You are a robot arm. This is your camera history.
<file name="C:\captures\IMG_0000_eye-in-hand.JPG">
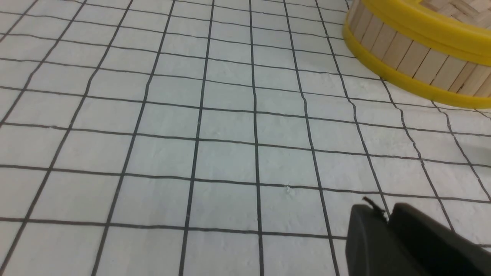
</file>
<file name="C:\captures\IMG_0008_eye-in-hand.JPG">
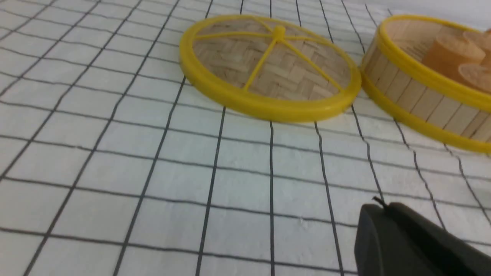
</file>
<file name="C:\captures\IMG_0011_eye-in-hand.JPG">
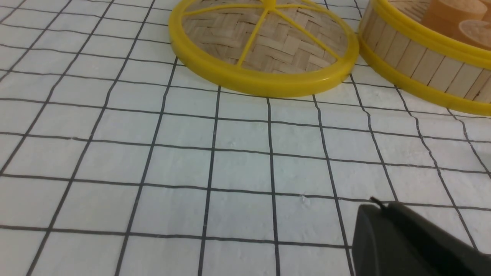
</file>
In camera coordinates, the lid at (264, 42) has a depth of 36 centimetres.
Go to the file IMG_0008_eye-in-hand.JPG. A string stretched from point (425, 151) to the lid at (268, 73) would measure 18 centimetres.
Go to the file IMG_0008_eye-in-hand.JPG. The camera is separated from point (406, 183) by 31 centimetres.
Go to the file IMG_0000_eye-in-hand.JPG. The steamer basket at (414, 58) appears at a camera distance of 35 centimetres.
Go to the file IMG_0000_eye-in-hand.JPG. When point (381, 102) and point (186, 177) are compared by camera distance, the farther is point (381, 102).
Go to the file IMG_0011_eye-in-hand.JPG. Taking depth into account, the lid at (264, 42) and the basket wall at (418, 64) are 16 centimetres apart.
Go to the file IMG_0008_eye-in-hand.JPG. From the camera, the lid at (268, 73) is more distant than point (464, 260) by 28 centimetres.
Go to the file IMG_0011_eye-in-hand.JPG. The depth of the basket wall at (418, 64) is 36 centimetres.
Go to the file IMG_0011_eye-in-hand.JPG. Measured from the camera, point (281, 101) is 33 centimetres away.
